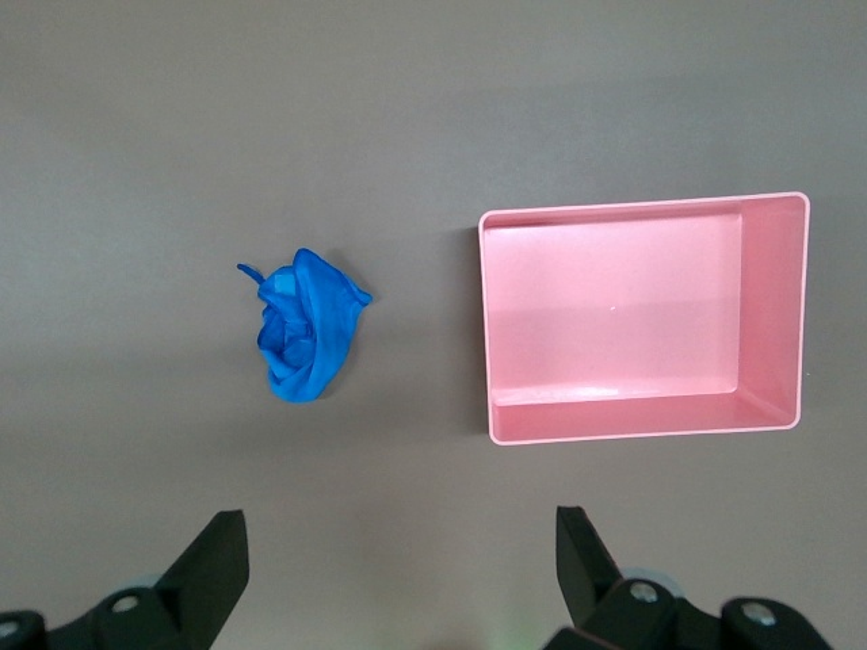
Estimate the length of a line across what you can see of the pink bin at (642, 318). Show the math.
Actual size ≈ 33.1 cm
Edge pixels: (485, 328), (802, 309)
Size in the image = √((802 - 485)² + (328 - 309)²) = 318 px
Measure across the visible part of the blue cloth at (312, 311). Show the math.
Actual size ≈ 15.3 cm
Edge pixels: (296, 252), (330, 379)
Size in the image = √((330 - 296)² + (379 - 252)²) = 131 px
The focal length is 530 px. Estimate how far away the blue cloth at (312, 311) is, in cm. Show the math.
Distance from the camera = focal length × actual size / size in the image = 530 × 15.3 / 131 = 61.9 cm
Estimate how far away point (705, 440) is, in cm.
64.7
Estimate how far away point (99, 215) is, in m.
0.63
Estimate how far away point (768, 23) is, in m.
0.57
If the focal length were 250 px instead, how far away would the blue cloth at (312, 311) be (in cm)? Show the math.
Distance from the camera = focal length × actual size / size in the image = 250 × 15.3 / 131 = 29.2 cm
